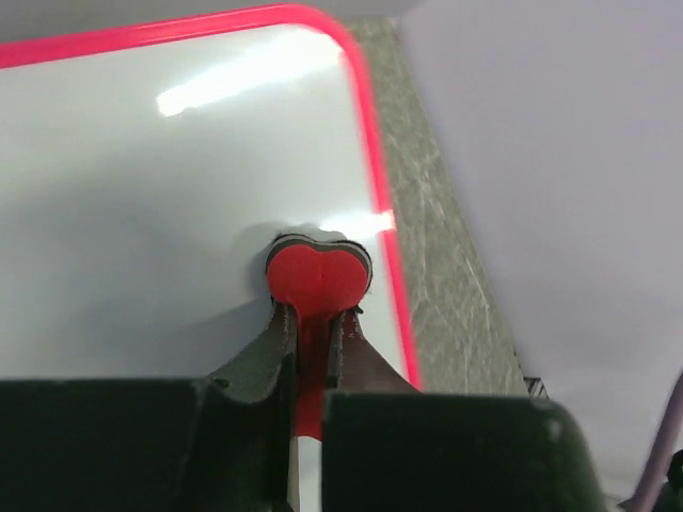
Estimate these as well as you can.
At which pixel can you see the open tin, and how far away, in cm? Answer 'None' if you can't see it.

None

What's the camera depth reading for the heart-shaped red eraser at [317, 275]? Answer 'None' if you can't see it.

12.9 cm.

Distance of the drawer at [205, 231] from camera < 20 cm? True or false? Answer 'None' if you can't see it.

None

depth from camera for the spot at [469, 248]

69.9 cm.

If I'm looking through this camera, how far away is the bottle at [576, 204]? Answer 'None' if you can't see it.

None

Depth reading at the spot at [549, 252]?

69.8 cm.

